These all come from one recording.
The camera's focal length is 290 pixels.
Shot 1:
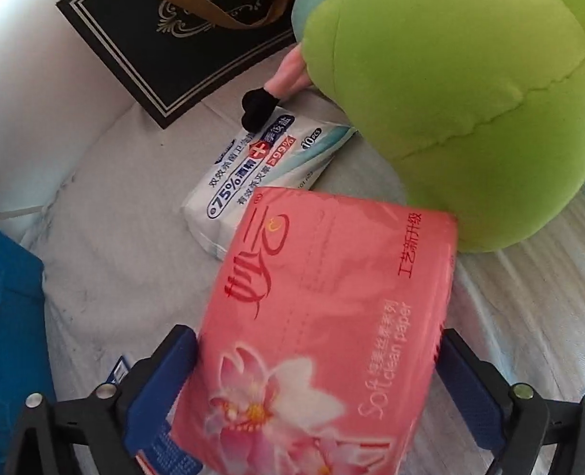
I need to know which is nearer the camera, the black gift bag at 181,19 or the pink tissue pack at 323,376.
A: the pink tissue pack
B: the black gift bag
A: the pink tissue pack
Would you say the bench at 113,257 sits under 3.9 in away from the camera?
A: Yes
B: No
B: No
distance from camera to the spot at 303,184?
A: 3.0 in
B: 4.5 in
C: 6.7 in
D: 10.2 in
C: 6.7 in
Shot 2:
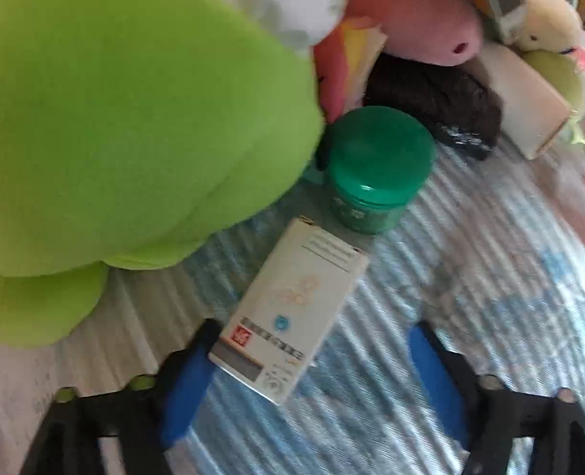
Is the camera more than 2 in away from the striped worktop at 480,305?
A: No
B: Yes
B: Yes
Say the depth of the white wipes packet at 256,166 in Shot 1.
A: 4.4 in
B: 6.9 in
B: 6.9 in
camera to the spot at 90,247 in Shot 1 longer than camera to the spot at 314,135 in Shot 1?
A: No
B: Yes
B: Yes
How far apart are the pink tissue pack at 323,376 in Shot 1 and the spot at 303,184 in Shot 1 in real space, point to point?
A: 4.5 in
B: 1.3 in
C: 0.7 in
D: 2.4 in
A: 4.5 in
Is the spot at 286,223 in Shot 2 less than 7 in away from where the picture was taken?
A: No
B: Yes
B: Yes
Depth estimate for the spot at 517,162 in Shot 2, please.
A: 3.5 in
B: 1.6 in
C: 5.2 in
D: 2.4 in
C: 5.2 in
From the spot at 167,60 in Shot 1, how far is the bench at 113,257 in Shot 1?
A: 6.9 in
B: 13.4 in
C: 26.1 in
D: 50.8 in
A: 6.9 in
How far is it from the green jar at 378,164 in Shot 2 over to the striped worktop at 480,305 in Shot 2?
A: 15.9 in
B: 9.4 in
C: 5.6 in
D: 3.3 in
D: 3.3 in
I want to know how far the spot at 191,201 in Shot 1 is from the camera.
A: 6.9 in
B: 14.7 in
A: 6.9 in
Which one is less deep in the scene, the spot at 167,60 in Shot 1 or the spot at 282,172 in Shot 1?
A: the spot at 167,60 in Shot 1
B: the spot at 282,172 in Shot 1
B: the spot at 282,172 in Shot 1
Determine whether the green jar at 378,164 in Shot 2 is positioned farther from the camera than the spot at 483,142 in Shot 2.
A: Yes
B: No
B: No
